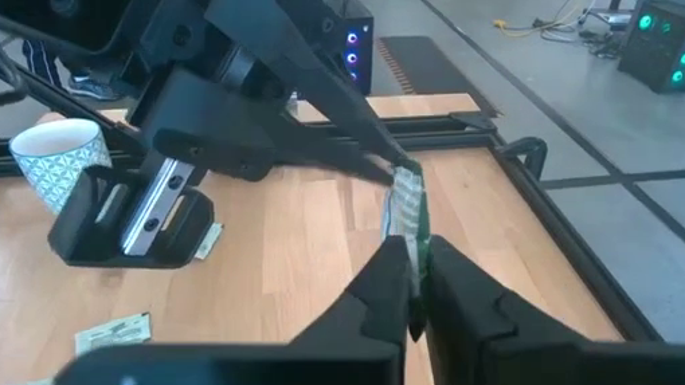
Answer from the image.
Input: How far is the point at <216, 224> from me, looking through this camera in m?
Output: 0.532 meters
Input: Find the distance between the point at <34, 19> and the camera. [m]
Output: 0.144 meters
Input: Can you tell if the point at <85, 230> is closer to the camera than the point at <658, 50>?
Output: Yes
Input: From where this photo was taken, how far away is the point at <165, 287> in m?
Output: 0.456 meters
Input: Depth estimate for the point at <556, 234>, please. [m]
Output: 0.497 meters
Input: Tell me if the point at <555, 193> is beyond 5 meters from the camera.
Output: No
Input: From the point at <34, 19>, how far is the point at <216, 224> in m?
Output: 0.403 meters
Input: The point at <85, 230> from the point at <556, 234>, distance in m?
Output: 0.481 meters
